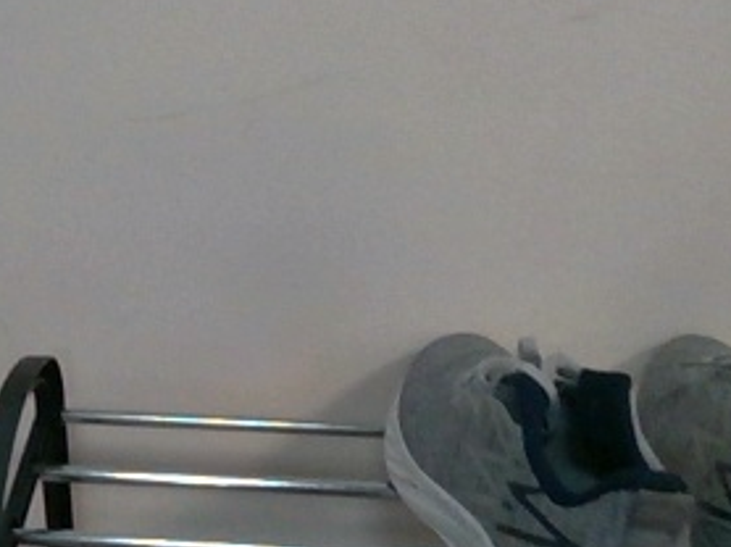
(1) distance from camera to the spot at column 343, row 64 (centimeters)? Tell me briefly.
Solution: The depth is 57.5 cm.
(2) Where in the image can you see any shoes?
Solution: column 540, row 524
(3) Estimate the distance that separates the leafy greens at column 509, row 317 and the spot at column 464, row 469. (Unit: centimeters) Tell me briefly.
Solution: I can't find the leafy greens in this picture.
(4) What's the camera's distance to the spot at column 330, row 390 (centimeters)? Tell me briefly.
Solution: 64.8 cm or so.
